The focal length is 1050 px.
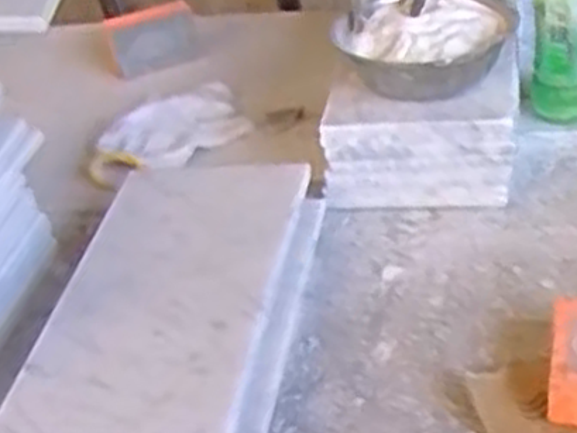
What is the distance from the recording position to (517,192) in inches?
34.03

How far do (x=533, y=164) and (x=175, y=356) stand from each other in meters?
0.385

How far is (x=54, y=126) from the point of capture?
1135 mm

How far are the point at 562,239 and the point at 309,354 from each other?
0.756 ft

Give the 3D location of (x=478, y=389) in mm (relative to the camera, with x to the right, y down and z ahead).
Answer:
(122, 112, 664)

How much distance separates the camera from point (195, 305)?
2.338 feet

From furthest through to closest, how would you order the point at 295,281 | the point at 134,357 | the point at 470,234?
the point at 470,234, the point at 295,281, the point at 134,357

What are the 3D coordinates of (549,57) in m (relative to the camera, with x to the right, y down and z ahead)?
(0.227, -0.139, 0.903)

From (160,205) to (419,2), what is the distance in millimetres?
282

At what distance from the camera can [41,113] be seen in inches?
45.56

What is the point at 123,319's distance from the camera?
0.712 metres

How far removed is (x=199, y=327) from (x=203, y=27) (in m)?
0.568

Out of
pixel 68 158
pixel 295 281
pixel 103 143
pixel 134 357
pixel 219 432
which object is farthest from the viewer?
pixel 68 158

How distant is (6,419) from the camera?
0.655 metres

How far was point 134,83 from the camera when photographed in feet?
3.769

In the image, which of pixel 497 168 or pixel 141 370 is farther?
pixel 497 168

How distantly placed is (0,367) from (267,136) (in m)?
0.332

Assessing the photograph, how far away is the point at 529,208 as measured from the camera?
2.797 ft

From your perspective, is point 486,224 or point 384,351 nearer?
point 384,351

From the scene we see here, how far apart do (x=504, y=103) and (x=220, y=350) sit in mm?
315

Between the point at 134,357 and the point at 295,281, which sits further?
the point at 295,281

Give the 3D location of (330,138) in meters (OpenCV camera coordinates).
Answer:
(0.034, -0.062, 0.838)

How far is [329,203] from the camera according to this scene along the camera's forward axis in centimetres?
86.9
